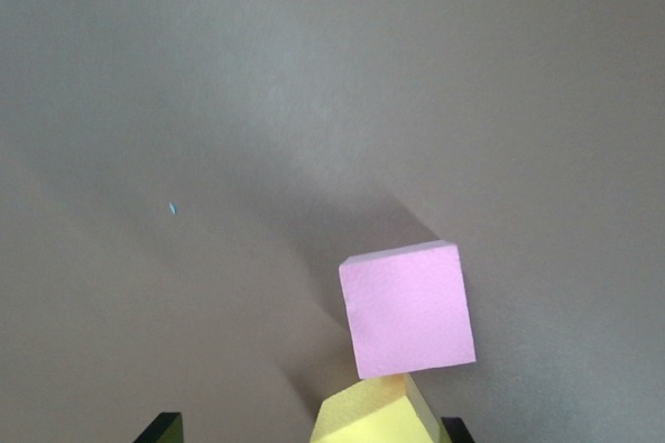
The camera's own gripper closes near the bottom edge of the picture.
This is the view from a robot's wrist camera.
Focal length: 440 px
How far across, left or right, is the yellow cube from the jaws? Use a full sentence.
Relative to the jaws, the side-to-side position of the yellow cube is 1.1 inches to the right.
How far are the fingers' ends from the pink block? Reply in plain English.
Straight-line range from the fingertips to the pink block: 3.3 inches.
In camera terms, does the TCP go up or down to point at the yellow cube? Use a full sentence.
In the wrist camera image, pointing straight at the yellow cube requires the gripper to move down.
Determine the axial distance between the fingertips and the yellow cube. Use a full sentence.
Along the tool axis, the yellow cube sits beyond the tool tip by 2.5 inches.
